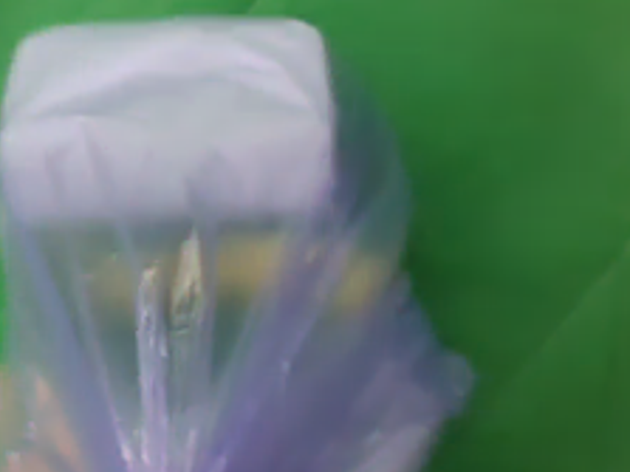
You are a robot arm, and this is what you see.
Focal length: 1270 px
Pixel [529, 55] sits 21in from the camera.
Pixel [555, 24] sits 21in from the camera.
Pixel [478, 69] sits 21in from the camera.
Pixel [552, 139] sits 21in from the camera.
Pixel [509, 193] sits 21in from the camera.
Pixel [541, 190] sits 21in from the camera.
